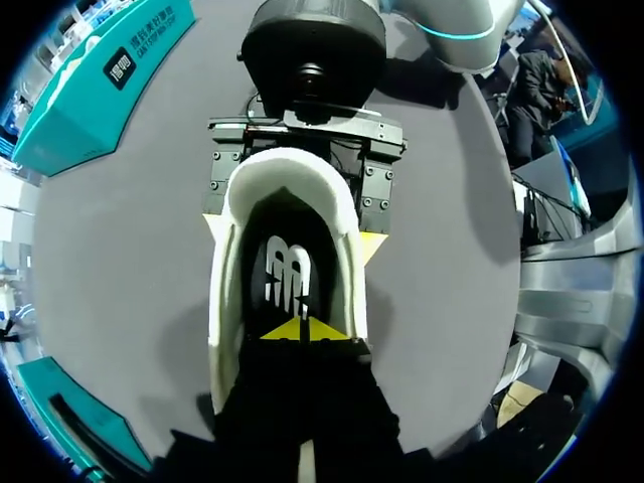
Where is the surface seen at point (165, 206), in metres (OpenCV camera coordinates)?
(-0.153, -0.035, 0.178)

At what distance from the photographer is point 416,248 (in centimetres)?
19.8

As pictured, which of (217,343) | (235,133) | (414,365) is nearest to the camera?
(217,343)

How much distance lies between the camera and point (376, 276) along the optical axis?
19.1 centimetres

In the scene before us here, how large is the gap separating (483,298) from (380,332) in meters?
0.15

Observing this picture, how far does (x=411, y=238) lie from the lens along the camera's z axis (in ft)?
0.65

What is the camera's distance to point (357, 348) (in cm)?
8.1

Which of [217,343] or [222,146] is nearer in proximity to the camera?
[217,343]

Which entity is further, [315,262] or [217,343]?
[315,262]

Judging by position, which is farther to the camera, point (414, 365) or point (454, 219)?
point (454, 219)

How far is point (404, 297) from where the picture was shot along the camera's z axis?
0.19 m

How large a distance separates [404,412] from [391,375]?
7.1 cm

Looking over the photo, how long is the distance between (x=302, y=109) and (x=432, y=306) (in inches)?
8.50

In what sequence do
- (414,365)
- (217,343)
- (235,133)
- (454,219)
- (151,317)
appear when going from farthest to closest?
(454,219)
(414,365)
(151,317)
(235,133)
(217,343)

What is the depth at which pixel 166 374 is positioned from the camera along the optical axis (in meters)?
0.16

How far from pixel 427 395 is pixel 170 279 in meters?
0.32

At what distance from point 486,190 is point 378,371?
270 millimetres

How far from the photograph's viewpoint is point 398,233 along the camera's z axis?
0.20m

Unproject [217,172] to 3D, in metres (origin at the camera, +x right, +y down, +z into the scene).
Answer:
(-0.063, -0.044, 0.124)

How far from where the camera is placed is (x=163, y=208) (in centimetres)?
17.7

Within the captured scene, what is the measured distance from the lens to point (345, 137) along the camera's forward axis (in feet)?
0.40

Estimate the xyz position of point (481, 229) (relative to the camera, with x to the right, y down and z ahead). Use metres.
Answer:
(0.213, -0.014, 0.211)

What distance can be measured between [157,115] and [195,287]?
0.753 feet
